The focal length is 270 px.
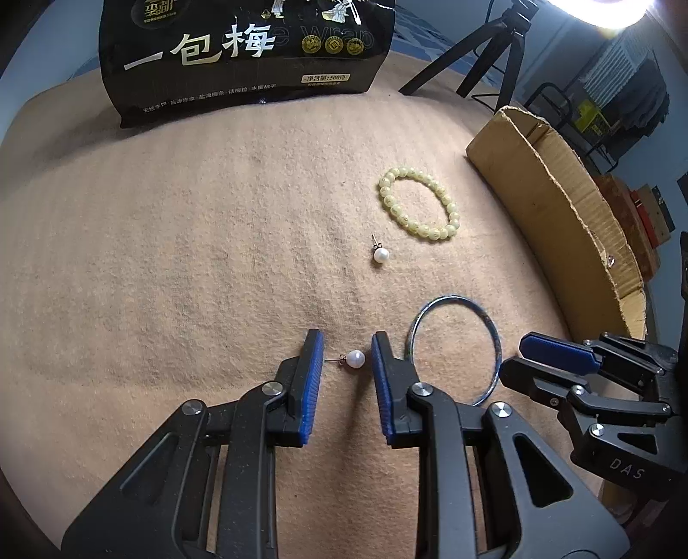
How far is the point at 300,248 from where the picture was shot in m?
0.139

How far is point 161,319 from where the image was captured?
0.105 metres

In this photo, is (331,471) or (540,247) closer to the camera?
(331,471)

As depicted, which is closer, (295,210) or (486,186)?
(295,210)

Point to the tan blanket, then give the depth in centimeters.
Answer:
(172, 258), 11.8 centimeters

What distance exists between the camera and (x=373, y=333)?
131mm

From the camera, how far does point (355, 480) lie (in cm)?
9.9

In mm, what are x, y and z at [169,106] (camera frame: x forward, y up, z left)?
(142, 127, 136)

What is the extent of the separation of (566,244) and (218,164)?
26.0 cm

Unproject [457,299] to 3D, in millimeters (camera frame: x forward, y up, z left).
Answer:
(153, -18, -70)

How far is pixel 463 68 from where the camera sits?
1.358 ft

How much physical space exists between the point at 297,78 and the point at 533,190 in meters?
0.212

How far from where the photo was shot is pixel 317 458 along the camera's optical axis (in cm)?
10.0

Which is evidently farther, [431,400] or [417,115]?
[417,115]

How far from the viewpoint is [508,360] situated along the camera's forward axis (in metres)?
0.117

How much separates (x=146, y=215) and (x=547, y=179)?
272 millimetres

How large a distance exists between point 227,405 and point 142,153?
0.582ft

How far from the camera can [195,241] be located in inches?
4.92

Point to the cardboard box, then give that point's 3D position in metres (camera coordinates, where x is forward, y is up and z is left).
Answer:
(555,215), at (0.155, 0.043, -0.164)
